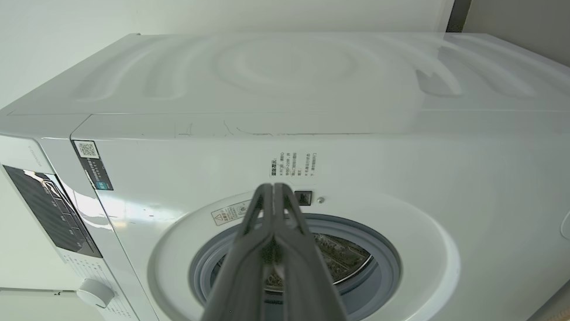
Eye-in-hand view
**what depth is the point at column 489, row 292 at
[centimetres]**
The camera is 47.0 cm from the point at column 489, row 292.

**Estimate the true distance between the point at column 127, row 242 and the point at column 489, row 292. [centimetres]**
Roughly 56.8 cm.

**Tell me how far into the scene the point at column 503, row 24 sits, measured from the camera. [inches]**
Roughly 26.2 in from the viewpoint.

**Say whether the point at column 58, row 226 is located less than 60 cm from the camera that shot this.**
Yep

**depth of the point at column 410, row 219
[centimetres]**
Roughly 38.7 cm.

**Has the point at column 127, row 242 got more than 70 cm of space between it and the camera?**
Nope

